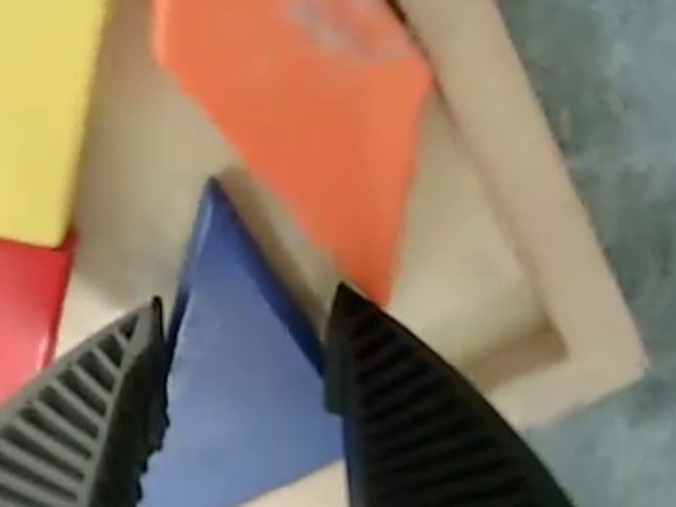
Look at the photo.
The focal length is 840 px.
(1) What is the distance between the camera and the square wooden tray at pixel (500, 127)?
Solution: 11.2cm.
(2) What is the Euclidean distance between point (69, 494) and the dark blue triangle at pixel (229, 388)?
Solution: 4.3cm.
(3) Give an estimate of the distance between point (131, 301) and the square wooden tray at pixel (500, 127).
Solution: 5.8cm.
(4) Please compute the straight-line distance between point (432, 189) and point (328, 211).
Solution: 1.7cm.
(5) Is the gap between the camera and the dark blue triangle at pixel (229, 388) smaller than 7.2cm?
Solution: Nope.
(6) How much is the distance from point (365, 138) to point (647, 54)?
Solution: 4.0cm.
